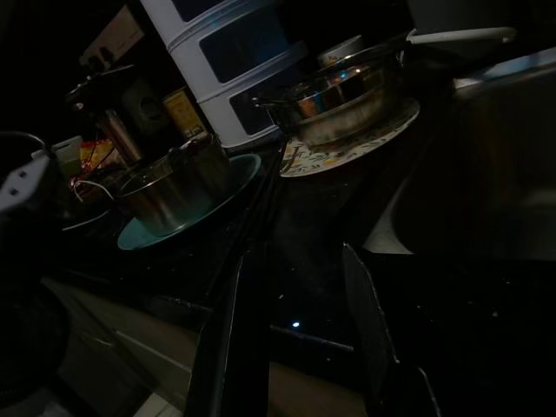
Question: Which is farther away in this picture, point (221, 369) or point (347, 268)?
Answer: Point (347, 268).

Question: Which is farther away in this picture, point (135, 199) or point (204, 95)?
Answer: Point (204, 95).

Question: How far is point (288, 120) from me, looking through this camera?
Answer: About 0.406 m.

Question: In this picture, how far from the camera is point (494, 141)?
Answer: About 0.451 m.

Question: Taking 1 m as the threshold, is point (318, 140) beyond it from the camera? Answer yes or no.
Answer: No.

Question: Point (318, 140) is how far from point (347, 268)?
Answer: About 0.326 m.

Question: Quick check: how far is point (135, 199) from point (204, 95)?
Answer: About 0.286 m.

